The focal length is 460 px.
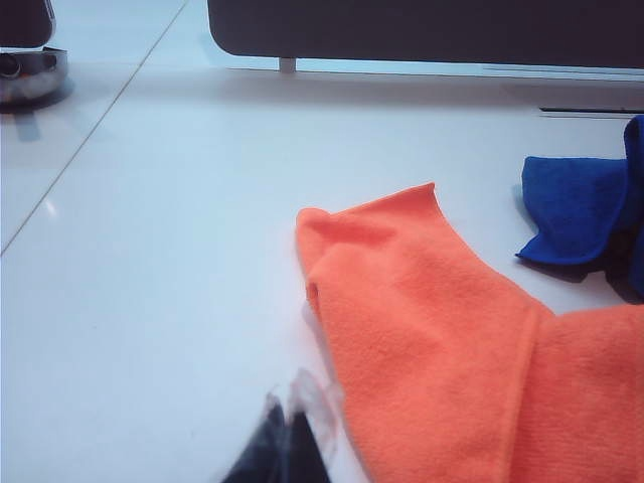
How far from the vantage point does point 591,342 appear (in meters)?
0.201

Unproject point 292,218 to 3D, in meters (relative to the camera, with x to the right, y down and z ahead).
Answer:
(-0.031, -0.019, 0.365)

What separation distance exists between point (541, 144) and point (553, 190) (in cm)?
17.5

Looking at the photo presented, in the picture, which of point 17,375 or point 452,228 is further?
point 452,228

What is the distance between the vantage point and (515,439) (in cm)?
18.3

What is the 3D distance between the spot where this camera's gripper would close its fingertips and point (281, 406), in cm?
14.5

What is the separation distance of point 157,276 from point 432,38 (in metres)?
0.522

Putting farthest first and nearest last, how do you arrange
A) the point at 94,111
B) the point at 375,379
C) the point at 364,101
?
the point at 364,101 > the point at 94,111 > the point at 375,379

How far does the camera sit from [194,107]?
53.5cm

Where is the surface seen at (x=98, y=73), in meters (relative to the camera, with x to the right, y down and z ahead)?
(-0.307, -0.223, 0.607)

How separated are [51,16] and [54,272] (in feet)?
1.515

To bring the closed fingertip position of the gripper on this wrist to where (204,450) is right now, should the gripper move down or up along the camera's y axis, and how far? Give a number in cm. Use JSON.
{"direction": "down", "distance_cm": 5.8}

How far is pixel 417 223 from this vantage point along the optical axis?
36.0 cm

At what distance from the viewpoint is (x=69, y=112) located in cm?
50.6

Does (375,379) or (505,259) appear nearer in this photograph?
(375,379)

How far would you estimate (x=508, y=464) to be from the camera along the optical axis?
0.176m

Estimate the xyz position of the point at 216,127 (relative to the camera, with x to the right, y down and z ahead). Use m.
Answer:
(-0.123, -0.125, 0.497)

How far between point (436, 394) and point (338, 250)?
0.122 metres

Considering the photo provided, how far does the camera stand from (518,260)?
1.109ft

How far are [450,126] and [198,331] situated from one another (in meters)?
0.389

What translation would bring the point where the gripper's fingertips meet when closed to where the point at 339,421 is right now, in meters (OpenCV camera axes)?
(0.014, 0.050, 0.130)

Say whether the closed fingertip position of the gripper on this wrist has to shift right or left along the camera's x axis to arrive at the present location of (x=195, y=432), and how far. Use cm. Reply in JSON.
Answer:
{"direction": "left", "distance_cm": 5.5}

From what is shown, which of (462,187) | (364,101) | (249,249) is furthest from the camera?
(364,101)

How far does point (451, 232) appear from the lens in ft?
1.151

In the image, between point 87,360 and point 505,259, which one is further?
point 505,259

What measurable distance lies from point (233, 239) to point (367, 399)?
0.169m

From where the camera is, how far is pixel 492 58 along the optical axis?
66.4cm
